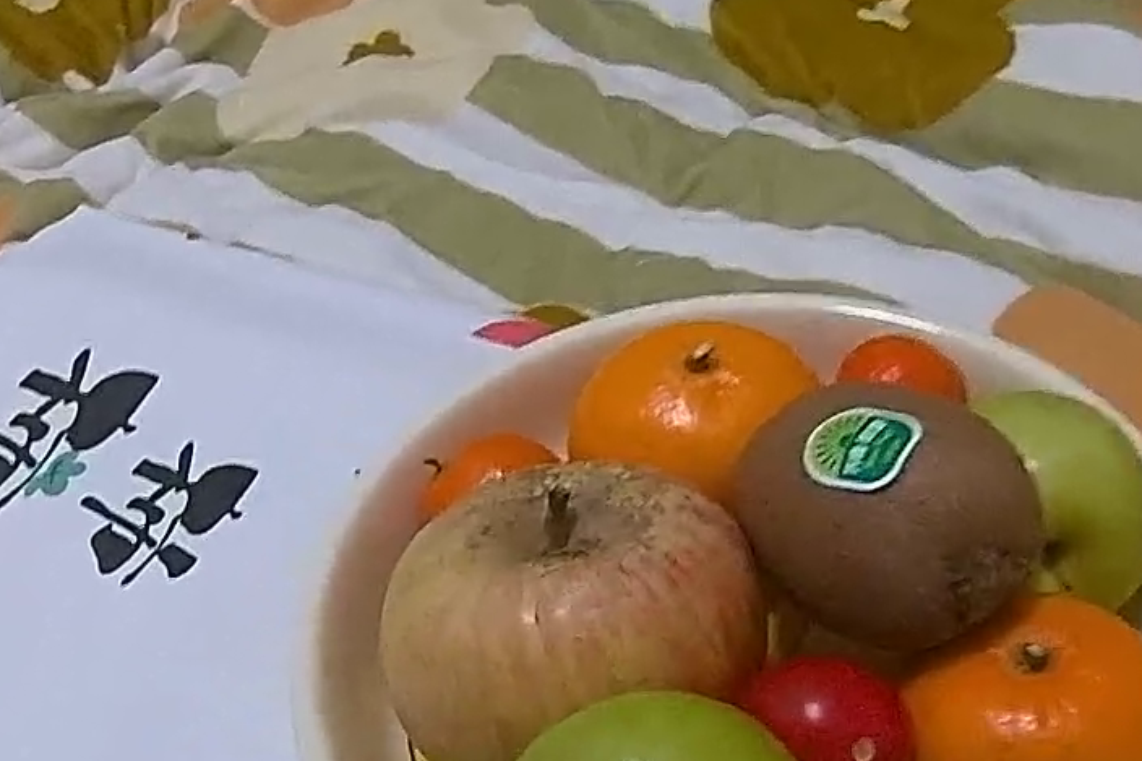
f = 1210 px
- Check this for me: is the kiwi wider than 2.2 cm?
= Yes.
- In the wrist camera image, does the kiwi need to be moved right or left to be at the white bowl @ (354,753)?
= left
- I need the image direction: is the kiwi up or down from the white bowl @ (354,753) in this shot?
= up
